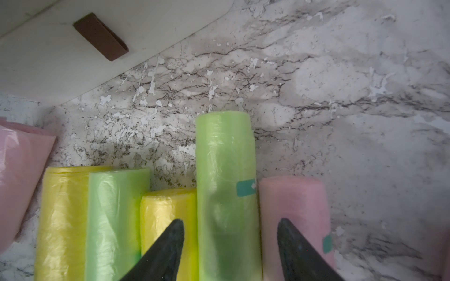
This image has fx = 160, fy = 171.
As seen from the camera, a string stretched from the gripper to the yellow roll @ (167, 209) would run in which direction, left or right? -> left
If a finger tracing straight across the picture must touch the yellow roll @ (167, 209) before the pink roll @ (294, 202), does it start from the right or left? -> left
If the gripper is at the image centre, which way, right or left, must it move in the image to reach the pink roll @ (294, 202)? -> right
